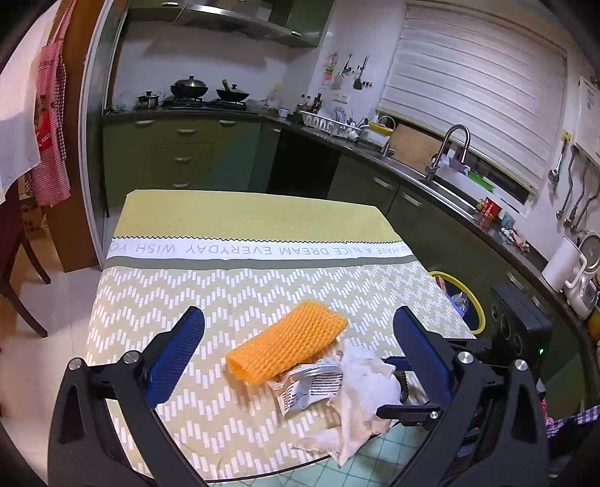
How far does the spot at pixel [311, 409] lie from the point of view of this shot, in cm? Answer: 19.2 centimetres
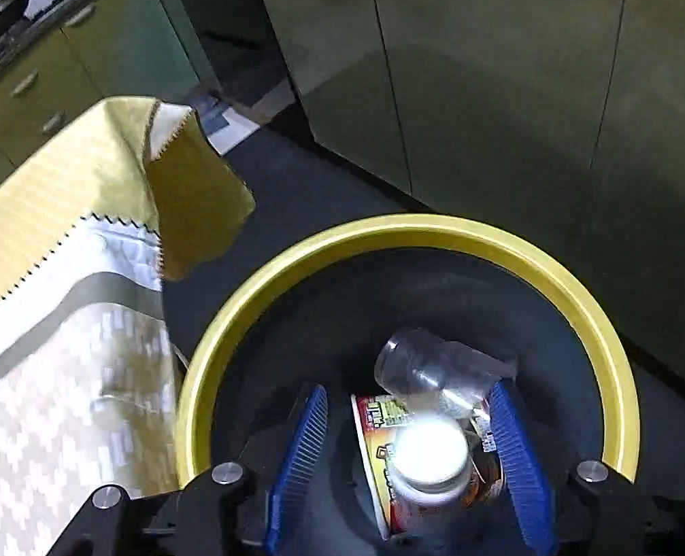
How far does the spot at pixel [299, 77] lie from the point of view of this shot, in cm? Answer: 98.8 centimetres
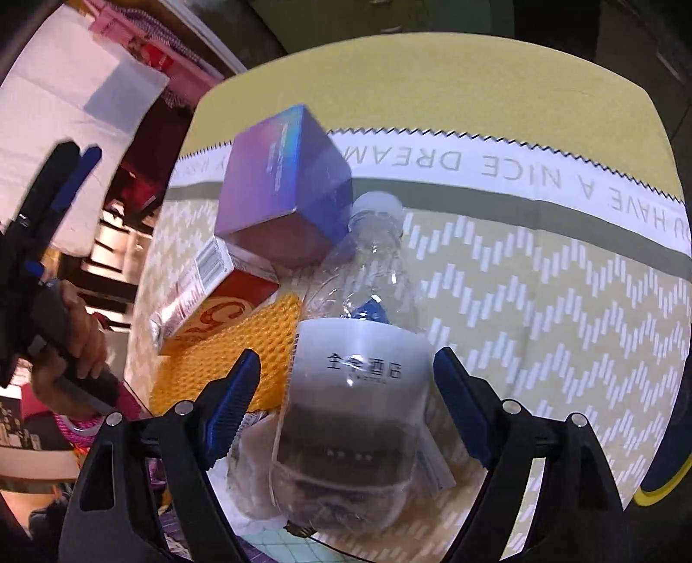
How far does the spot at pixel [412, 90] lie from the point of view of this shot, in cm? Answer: 18.5 centimetres
